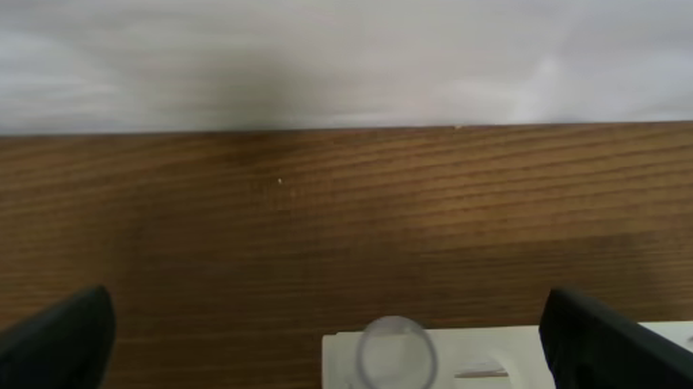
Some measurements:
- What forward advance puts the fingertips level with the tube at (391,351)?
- ~3 inches.
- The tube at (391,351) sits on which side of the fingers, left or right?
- Right.
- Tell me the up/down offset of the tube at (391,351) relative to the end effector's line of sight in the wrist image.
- 4 inches down.
